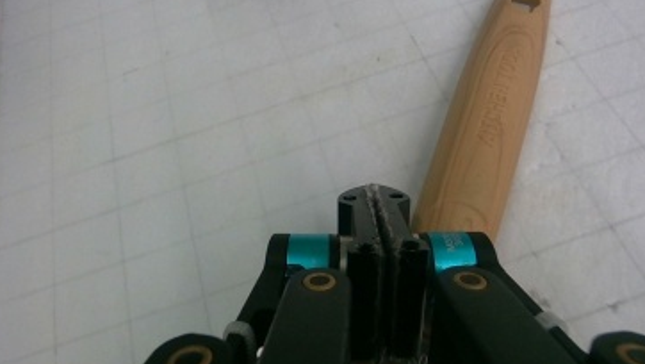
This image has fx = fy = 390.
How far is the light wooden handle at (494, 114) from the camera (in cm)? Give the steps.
Actual size ≈ 2.1 cm
Opposite edges: (453, 102), (525, 123)
Size in the image = sqrt((525 - 453)^2 + (123 - 102)^2) = 75 px
Distance from the camera = focal length * actual size / size in the image = 390 * 2.1 / 75 = 10.9 cm
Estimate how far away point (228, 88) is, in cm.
14.7
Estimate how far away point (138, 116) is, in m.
0.147
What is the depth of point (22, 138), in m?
0.149
